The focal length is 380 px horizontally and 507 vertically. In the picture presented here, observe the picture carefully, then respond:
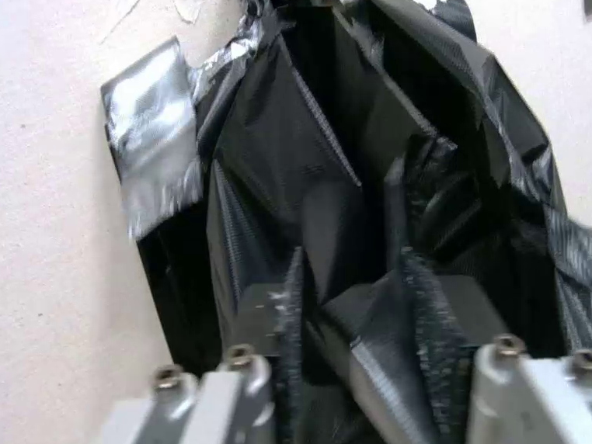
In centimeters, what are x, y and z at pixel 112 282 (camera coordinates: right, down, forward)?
(-13.6, 3.4, 29.3)

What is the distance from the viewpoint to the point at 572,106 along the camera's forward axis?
0.525 m

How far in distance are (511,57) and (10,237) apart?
1.706 ft

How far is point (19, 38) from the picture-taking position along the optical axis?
10.17 inches

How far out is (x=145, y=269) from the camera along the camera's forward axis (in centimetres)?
29.2

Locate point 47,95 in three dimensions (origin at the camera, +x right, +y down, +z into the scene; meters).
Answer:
(-0.163, -0.062, 0.267)

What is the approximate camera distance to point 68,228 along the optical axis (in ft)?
0.913

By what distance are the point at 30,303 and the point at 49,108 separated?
0.100 meters

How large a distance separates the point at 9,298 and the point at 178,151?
0.135 m

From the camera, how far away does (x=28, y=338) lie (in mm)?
274

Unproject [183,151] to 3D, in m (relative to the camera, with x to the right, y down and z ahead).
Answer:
(-0.073, -0.034, 0.260)

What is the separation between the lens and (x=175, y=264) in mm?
286

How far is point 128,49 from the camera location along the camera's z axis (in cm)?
28.5

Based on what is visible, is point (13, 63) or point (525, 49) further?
point (525, 49)

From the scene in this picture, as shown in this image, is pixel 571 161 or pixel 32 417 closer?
pixel 32 417

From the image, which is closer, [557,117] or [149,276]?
[149,276]

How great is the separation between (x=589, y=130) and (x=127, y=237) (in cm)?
63.7

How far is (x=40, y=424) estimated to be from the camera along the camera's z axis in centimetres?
28.2

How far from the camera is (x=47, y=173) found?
0.887 feet

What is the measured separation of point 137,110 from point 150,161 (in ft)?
0.098

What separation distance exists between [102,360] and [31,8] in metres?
0.185
